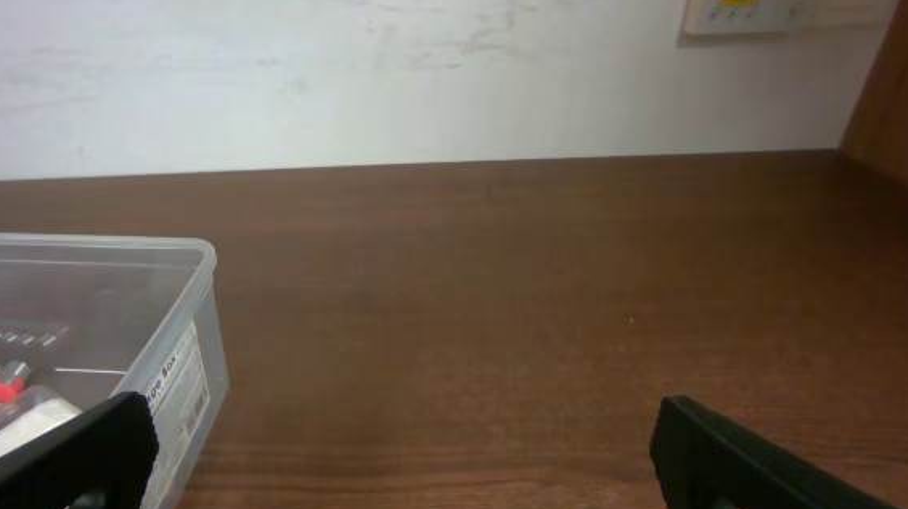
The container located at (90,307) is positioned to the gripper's left.
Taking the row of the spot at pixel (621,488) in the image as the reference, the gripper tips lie above it.
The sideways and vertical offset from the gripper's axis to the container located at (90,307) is 18.6 cm left and 10.1 cm down.
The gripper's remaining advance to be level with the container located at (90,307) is 19.0 cm.
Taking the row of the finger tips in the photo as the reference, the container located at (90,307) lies above it.
